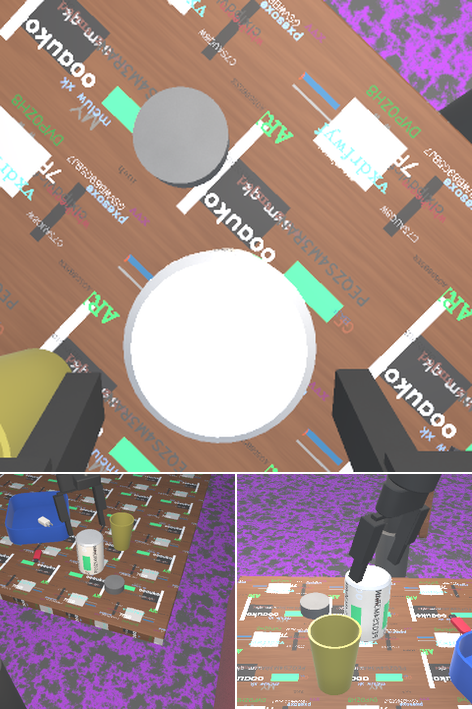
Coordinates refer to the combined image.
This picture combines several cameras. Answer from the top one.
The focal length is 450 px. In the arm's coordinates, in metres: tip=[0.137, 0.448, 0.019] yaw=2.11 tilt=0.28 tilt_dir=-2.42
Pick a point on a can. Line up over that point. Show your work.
Can: at (219, 345)
Where the gripper would land: (221, 380)
Error right in the image ≈ 0.000 m
Error up in the image ≈ 0.013 m
Image right, in the arm's axes = (cos(yaw), sin(yaw)) = (cos(2.11), sin(2.11)) = (-0.513, 0.858)
Image up, in the arm's axes = (-sin(yaw), cos(yaw)) = (-0.858, -0.513)
Move = error right * image right + error up * image up = 0.000 * (-0.513, 0.858) + 0.013 * (-0.858, -0.513) = (-0.011, -0.007) m
Goal = tip + move = (0.137, 0.448) + (-0.011, -0.007) = (0.126, 0.441) m
Length of the move = sqrt((-0.011)^2 + (-0.007)^2) = 0.013 m
Lined up already (within 0.02 m)? 0.013 < 0.02, so yes
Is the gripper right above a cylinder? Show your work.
Cylinder: at (181, 137)
Where the gripper would land: (221, 380)
Error right in the image ≈ -0.025 m
Error up in the image ≈ 0.112 m
Image right, in the arm's axes = (cos(yaw), sin(yaw)) = (cos(2.11), sin(2.11)) = (-0.513, 0.858)
Image up, in the arm's axes = (-sin(yaw), cos(yaw)) = (-0.858, -0.513)
Move = error right * image right + error up * image up = -0.025 * (-0.513, 0.858) + 0.112 * (-0.858, -0.513) = (-0.083, -0.079) m
Goal = tip + move = (0.137, 0.448) + (-0.083, -0.079) = (0.054, 0.369) m
Length of the move = sqrt((-0.083)^2 + (-0.079)^2) = 0.115 m
Lined up (within 0.02 m)? 0.115 >= 0.02, so no
